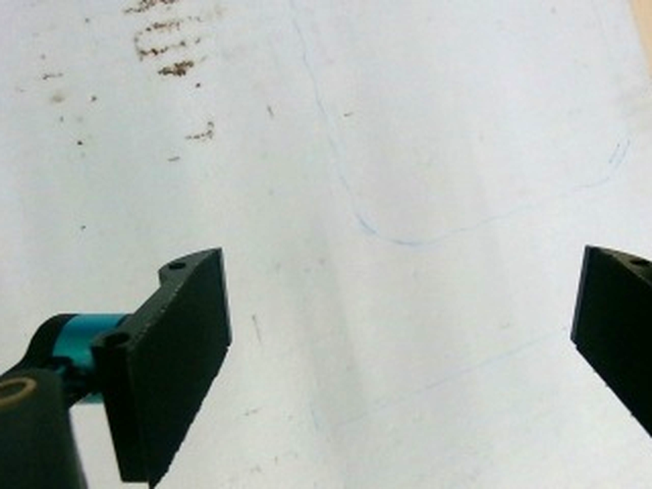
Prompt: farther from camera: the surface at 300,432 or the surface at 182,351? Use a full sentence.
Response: Between the surface at 300,432 and the surface at 182,351, the object deeper in the scene is the surface at 300,432.

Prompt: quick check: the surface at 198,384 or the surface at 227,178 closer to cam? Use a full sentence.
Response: The nearer to the camera, of the surface at 198,384 and the surface at 227,178, is the surface at 198,384.

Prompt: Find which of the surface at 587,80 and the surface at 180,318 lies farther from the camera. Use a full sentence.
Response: Of the pair the surface at 587,80 and the surface at 180,318, the one farther out is the surface at 587,80.

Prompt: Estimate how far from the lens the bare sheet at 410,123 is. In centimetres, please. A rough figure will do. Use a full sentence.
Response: The image puts the bare sheet at 410,123 at a depth of 23 cm.

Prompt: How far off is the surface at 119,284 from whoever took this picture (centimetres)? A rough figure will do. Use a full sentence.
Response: The surface at 119,284 lies at roughly 21 cm from the camera.

